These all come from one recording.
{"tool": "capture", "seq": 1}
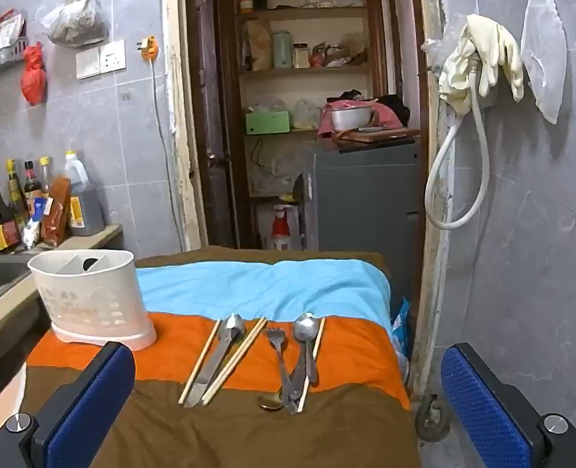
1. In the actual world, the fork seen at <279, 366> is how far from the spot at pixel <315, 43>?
82.6 in
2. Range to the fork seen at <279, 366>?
16.6 in
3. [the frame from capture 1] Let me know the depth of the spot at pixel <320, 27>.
78.7 in
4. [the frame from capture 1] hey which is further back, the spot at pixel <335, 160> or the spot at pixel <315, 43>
The spot at pixel <315, 43>
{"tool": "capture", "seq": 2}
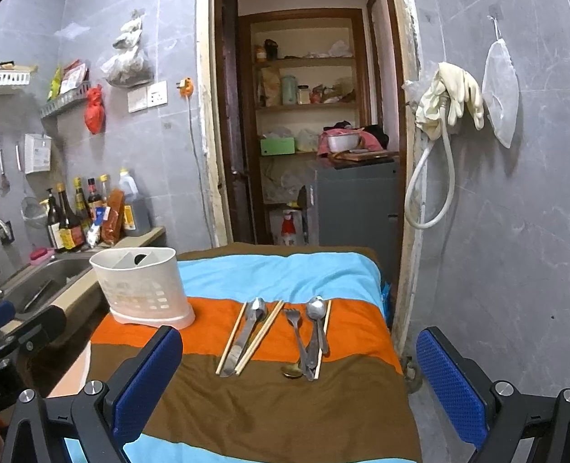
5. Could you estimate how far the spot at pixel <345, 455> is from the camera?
8.1 in
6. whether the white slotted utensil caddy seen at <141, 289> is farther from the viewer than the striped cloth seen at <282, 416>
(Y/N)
Y
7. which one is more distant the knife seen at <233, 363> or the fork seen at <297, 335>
The fork
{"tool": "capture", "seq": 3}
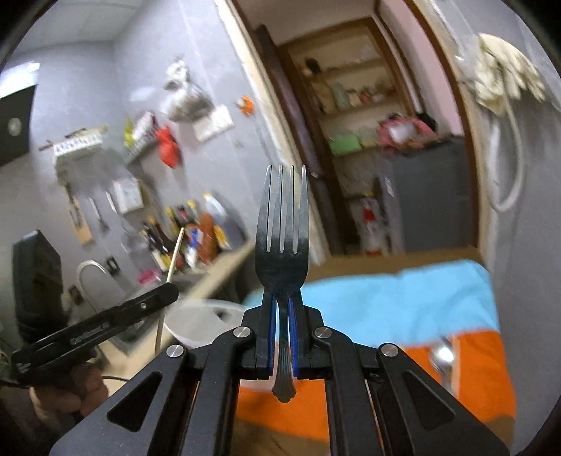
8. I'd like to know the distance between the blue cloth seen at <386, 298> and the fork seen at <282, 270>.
11.7 in
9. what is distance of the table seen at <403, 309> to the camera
11.5 in
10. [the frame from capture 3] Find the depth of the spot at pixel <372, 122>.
62.7 in
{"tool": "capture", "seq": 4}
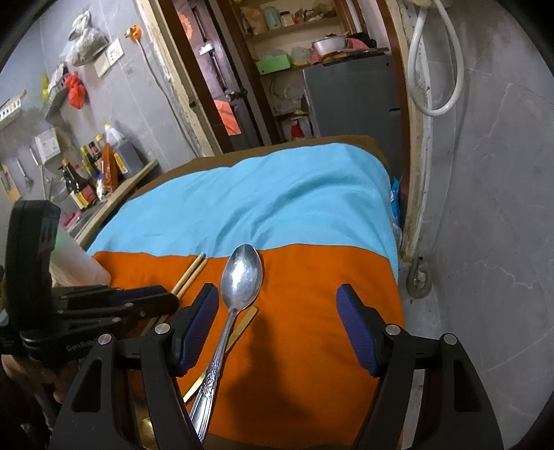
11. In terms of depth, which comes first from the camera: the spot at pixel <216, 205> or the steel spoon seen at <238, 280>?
The steel spoon seen at <238, 280>
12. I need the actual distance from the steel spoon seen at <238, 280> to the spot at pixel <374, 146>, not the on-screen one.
9.8 in
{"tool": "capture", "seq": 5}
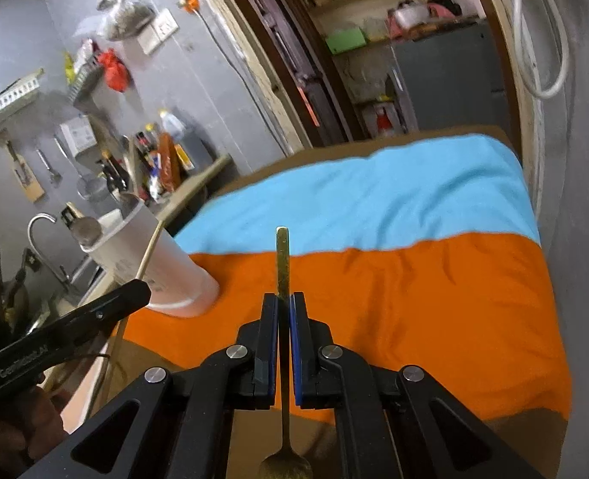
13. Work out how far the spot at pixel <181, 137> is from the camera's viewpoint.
28.2 in
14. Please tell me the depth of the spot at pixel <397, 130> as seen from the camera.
55.7 in
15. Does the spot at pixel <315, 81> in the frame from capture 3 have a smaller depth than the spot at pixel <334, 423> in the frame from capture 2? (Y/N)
N
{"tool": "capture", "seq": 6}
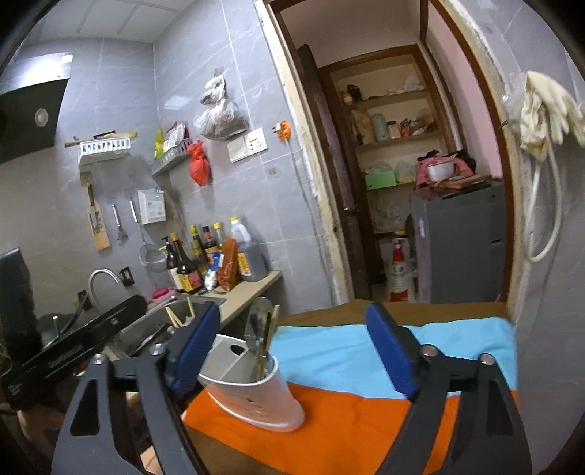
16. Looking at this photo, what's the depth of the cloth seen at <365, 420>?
8.7 in
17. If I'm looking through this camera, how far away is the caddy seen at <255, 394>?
8.1 in
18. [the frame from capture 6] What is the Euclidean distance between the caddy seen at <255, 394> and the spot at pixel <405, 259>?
61.8 in
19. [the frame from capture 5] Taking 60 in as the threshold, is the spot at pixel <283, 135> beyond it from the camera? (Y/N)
N
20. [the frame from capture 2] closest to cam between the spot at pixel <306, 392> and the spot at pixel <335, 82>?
The spot at pixel <306, 392>
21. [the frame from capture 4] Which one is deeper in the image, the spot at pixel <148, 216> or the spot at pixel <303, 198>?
The spot at pixel <148, 216>
